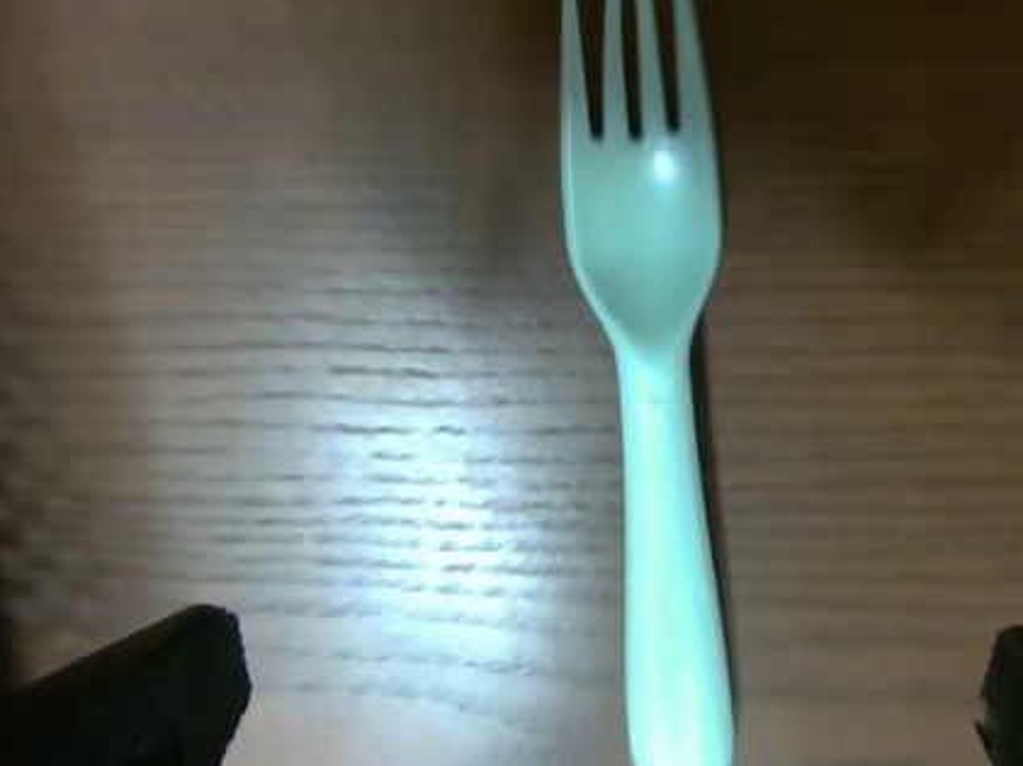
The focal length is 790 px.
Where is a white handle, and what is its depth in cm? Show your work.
Location: (676, 652)
Opposite edges: (628, 577), (712, 570)
Apparent size = sqrt((712 - 628)^2 + (577 - 570)^2) = 84 px
True size: about 1.7 cm
Depth = focal length * true size / apparent size = 790 * 1.7 / 84 = 16.0 cm
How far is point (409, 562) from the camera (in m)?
0.16
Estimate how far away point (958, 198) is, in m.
0.13
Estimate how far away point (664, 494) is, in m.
0.15
